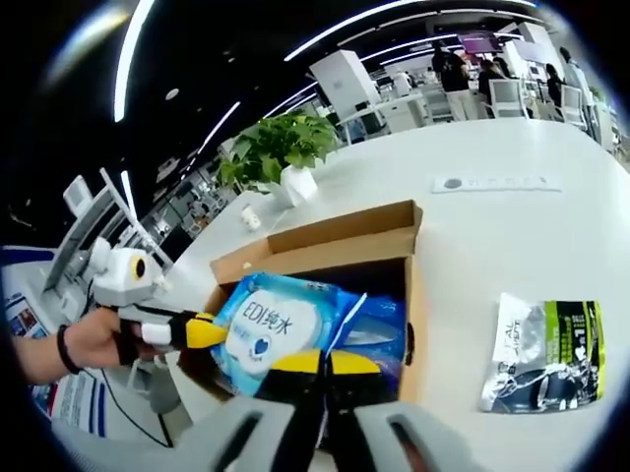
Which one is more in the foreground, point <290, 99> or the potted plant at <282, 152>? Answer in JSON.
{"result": "potted plant at <282, 152>"}
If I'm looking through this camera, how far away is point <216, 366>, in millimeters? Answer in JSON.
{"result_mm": 253}
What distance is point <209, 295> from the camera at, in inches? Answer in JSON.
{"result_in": 20.1}
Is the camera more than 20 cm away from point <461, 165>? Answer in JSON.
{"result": true}
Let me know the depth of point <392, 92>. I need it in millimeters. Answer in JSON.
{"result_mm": 3621}
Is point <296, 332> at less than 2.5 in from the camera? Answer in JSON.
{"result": false}
